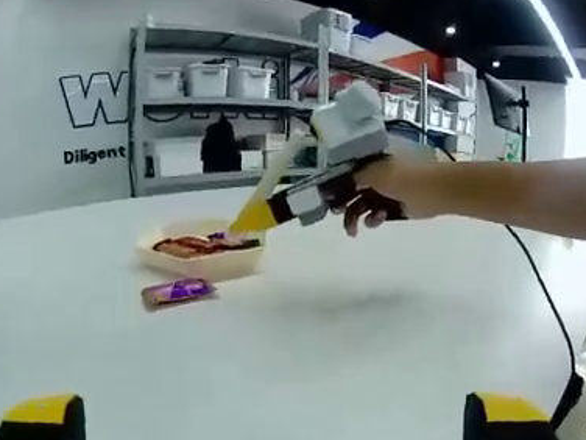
1. Is the spot at 491,60 less than 10 metres from the camera?
yes
2. Is the spot at 323,52 less than 3 metres from the camera?
yes
3. Is the spot at 247,49 less than 4 metres from the camera?
yes
4. Is the spot at 410,53 less than 1.7 metres from the camera?
no
5. Is the spot at 161,142 less than 0.9 metres from the camera?
no
